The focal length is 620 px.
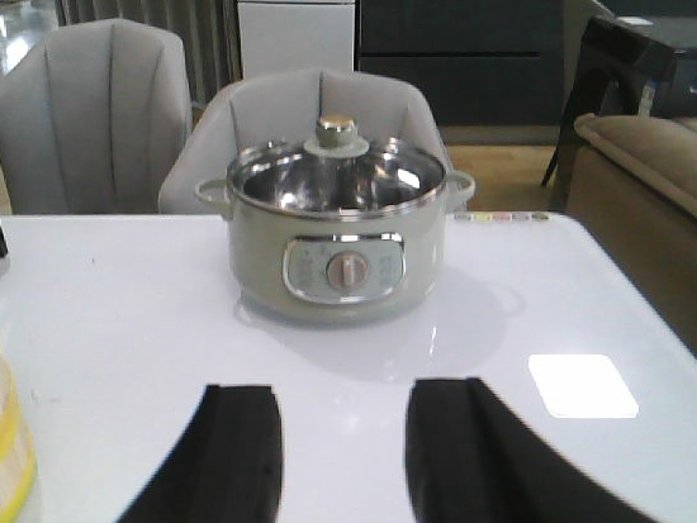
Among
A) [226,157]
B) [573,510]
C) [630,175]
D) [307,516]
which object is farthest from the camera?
[630,175]

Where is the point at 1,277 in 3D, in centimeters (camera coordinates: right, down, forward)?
(-41.7, 2.0, 74.7)

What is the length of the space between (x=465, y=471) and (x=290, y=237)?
0.514 metres

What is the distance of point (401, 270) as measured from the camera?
62.3cm

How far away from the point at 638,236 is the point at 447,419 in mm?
1478

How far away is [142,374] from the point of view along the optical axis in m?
0.598

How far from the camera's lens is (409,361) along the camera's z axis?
2.043ft

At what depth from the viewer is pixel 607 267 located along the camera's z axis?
796 mm

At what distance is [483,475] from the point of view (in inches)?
3.59

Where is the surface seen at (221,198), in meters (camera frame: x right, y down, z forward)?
(-0.139, -0.069, 0.675)

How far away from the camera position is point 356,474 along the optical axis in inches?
19.31

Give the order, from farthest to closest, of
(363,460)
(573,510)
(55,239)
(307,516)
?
(55,239)
(363,460)
(307,516)
(573,510)

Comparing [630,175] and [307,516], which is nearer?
[307,516]

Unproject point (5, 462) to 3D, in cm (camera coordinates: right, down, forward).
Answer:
(-24.2, 14.2, 43.9)

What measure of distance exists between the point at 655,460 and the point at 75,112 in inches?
56.41

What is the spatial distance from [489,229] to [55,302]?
0.568 metres

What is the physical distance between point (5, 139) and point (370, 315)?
1187mm

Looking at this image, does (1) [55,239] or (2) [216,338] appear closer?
(2) [216,338]

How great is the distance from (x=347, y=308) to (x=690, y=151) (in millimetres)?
1070

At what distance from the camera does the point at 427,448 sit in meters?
0.097

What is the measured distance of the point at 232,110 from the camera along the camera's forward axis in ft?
3.345

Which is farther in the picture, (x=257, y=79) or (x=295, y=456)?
(x=257, y=79)

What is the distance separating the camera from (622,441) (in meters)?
0.538
